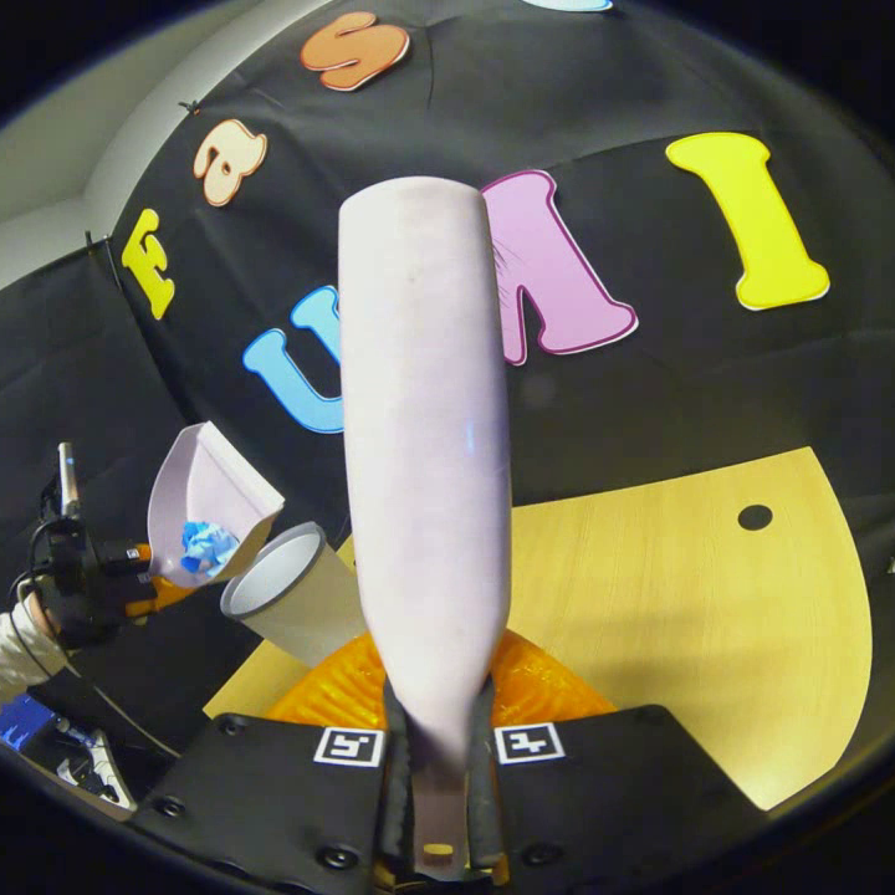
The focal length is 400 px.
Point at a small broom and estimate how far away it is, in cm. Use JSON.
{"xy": [424, 449], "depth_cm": 8.1}
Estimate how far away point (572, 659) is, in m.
0.416
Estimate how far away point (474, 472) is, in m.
0.083
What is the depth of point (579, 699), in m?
0.077
